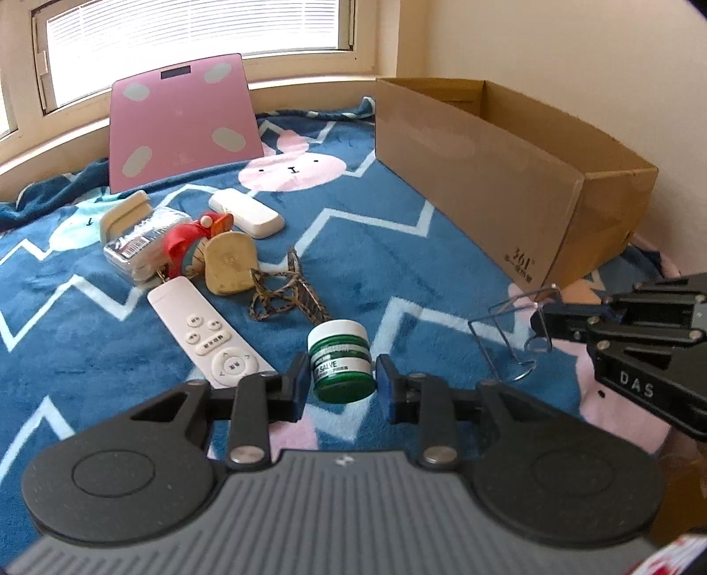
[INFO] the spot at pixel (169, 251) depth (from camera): 24.6 cm.
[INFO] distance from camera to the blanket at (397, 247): 31.7 cm.
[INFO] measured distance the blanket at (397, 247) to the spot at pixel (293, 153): 28.2 cm.
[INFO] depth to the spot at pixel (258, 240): 32.0 cm.
